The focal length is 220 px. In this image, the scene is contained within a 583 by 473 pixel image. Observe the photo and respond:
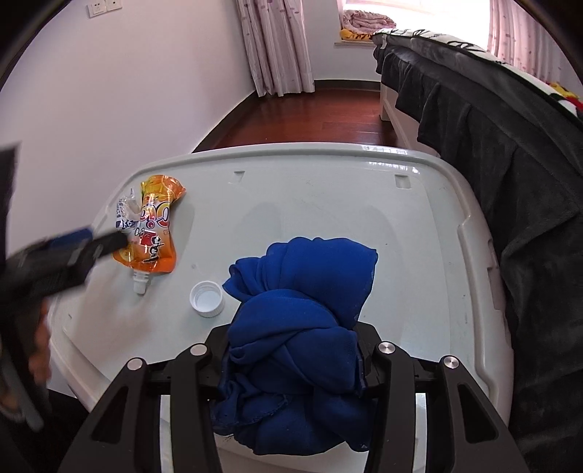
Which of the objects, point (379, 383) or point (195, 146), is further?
point (195, 146)

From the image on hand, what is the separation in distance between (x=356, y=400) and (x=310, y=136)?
118.5 cm

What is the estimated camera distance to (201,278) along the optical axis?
217 mm

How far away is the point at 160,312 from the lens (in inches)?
7.88

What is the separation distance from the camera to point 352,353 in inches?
2.84

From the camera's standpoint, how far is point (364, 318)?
0.172m

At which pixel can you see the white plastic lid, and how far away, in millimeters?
(207, 299), 199 millimeters

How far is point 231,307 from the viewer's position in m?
0.195

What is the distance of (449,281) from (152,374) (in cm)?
23.0

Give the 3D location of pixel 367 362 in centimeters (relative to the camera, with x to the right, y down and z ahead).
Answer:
(2.6, 4.0, 7.1)

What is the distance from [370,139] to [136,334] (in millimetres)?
1167

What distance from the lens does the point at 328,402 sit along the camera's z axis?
0.064m

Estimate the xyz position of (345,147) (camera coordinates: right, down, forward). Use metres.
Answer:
(0.076, -0.154, 0.296)

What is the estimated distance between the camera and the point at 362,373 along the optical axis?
0.219 feet

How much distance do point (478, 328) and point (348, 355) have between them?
0.530 ft

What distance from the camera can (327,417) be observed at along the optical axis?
0.061 metres

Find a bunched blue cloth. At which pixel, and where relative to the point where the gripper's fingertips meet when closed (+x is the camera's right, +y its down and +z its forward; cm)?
(299, 313), offset (0.1, -1.4, -4.9)

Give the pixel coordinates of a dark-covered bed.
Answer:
(492, 120)

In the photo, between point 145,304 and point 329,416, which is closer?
point 329,416

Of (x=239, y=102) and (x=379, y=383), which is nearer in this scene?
(x=379, y=383)
